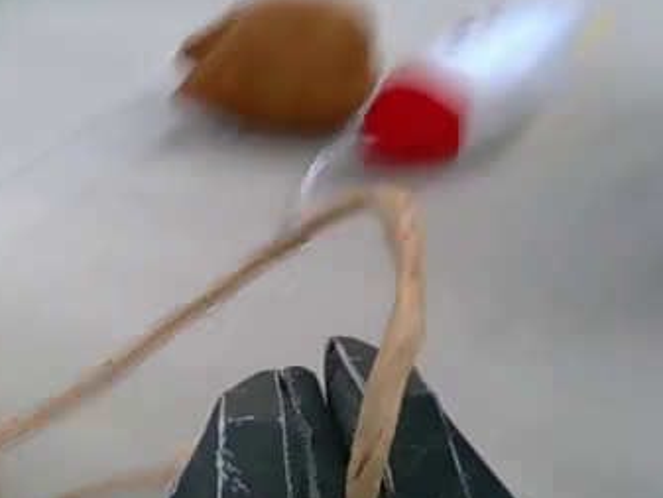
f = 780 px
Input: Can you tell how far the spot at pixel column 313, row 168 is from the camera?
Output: 320 mm
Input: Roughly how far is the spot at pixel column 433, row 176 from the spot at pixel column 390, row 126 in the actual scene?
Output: 26 mm
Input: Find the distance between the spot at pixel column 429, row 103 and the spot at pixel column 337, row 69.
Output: 47 mm
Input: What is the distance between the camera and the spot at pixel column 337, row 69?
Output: 337 mm
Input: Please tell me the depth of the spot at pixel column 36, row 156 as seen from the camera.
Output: 324 mm
